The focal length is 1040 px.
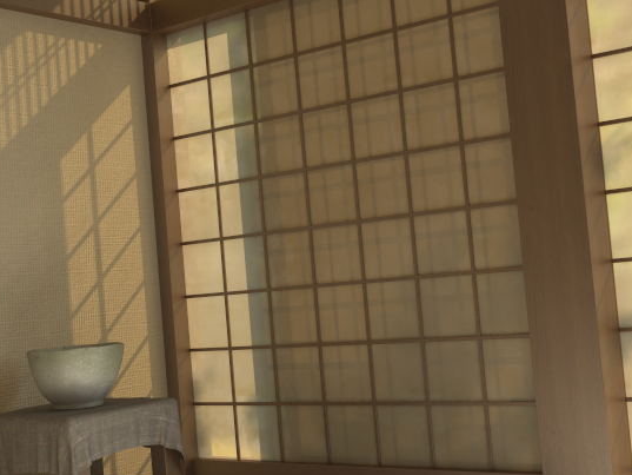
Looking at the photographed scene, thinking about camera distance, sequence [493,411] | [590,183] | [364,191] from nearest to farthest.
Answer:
1. [590,183]
2. [493,411]
3. [364,191]

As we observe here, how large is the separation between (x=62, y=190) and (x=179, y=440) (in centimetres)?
125

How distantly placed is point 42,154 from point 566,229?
86.3 inches

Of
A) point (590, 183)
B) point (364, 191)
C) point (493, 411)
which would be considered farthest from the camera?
point (364, 191)

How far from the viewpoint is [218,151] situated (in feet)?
15.7

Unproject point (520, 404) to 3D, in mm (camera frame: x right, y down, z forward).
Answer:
(762, 621, 3886)

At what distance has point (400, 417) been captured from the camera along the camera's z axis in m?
4.21

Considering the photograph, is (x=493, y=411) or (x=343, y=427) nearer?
(x=493, y=411)

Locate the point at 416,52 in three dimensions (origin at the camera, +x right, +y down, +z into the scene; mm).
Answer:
(398, -735, 4143)

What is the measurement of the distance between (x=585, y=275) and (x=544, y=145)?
0.48 meters

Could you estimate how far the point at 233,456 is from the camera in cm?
475

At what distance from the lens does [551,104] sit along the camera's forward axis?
370 cm

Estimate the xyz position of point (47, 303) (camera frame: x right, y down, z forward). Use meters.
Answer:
(-1.12, 0.28, 4.37)

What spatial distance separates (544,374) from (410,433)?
695 mm

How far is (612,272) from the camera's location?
3.77 meters

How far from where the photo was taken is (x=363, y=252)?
431 centimetres

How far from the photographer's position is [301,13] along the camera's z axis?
4.48 metres

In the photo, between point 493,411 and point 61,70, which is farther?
point 61,70

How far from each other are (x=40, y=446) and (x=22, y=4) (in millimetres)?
1837

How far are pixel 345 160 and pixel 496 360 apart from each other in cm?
104

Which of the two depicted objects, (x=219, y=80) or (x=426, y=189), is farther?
(x=219, y=80)

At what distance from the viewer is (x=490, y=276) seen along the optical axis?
396 centimetres

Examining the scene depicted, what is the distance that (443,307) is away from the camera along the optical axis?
4.09 metres
